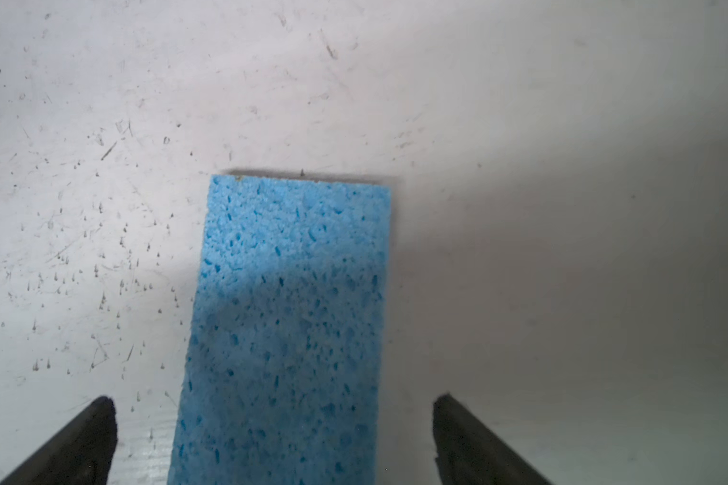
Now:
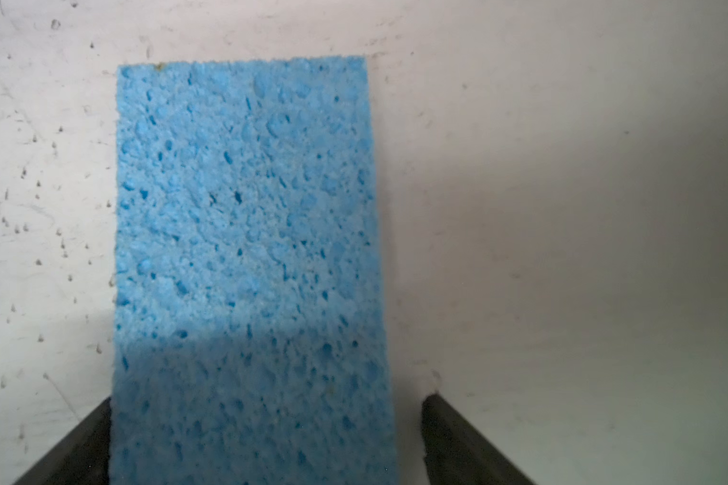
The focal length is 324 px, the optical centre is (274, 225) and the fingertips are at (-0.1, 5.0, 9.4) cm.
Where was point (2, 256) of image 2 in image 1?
[135, 306]
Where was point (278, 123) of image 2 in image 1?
[317, 230]
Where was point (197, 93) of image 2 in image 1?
[262, 200]
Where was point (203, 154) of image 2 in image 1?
[261, 246]
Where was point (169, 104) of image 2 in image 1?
[242, 206]
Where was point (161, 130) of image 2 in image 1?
[234, 224]
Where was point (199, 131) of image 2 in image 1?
[260, 228]
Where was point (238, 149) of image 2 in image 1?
[286, 245]
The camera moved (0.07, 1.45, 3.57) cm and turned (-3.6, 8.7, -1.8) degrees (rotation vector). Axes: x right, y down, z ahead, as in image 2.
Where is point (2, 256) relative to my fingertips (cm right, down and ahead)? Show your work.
Same point in image 1: (135, 306)
Lens distortion: small
Without the rotation = (135, 306) rotated by (3.6, -8.7, 1.8) degrees = (72, 285)
Parallax in x = 72 - 2 = 70 px
Pixels from centre = 72 - 274 = -202 px
Depth = (focal length × move right - pixels from centre × move ahead) / parallax = (324 × 0.07 - (-202) × 3.57) / 70 = (22.68 - (-721.14)) / 70 = 743.82 / 70 = 10.6 cm
Right of the camera ≈ -9.0 cm
Down from the camera ≈ 0.9 cm
From the fingertips = (right, down, depth) - fingertips = (-9.0, 0.9, 10.6) - (-0.1, 5.0, 9.4) = (-8.9, -4.1, 1.2) cm
If I closed now, would that point be between the fingertips? no
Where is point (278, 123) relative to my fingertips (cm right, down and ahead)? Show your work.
Same point in image 1: (317, 230)
Lens distortion: small, but non-square pixels can throw off triangulation
Estimated depth ≈ 9.3 cm
Right of the camera ≈ 0.1 cm
Down from the camera ≈ -2.7 cm
From the fingertips = (right, down, depth) - fingertips = (0.1, -2.7, 9.3) - (-0.1, 5.0, 9.4) = (0.2, -7.7, -0.1) cm
If I closed now, would that point be between the fingertips? no
